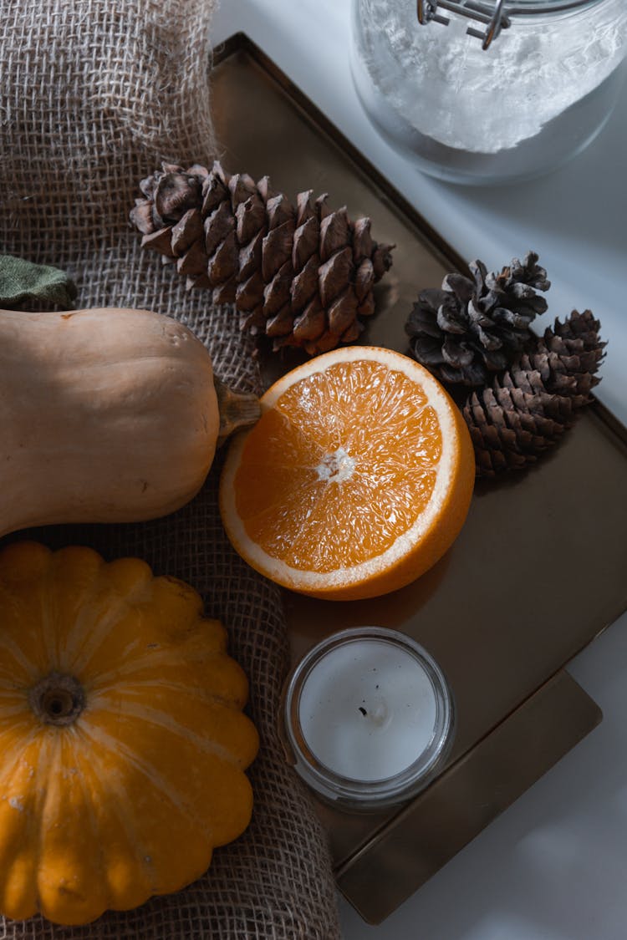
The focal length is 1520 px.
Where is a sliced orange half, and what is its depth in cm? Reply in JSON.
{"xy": [349, 475], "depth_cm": 45.5}
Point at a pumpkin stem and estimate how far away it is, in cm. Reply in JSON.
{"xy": [235, 410], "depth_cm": 45.6}
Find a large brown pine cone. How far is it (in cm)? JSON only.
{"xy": [264, 253], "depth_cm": 45.8}
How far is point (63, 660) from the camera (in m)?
0.433
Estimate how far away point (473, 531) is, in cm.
47.4
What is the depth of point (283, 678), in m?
0.463
